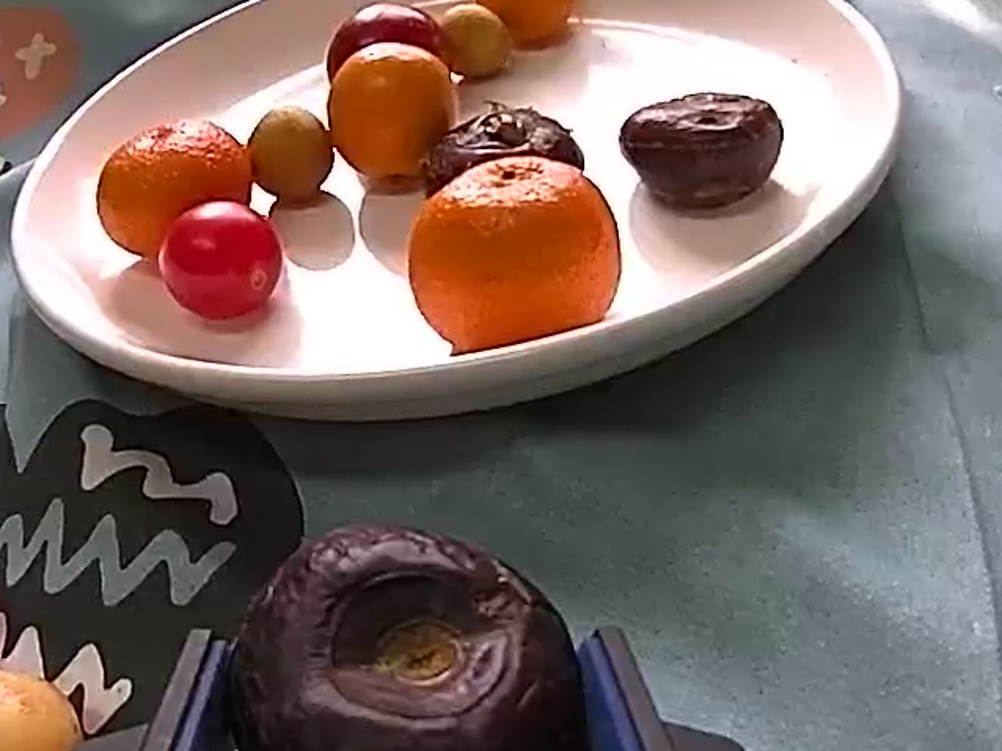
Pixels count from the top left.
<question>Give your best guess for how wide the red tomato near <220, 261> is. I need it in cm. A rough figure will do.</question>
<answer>Approximately 3 centimeters</answer>
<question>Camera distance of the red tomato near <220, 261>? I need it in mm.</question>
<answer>Approximately 231 millimeters</answer>
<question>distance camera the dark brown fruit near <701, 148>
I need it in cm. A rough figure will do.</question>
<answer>Approximately 22 centimeters</answer>
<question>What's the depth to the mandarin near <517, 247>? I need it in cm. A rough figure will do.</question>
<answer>Approximately 19 centimeters</answer>
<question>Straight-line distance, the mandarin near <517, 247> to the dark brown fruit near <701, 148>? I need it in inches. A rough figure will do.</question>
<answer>Approximately 3 inches</answer>
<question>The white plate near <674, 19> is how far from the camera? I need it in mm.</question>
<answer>Approximately 311 millimeters</answer>
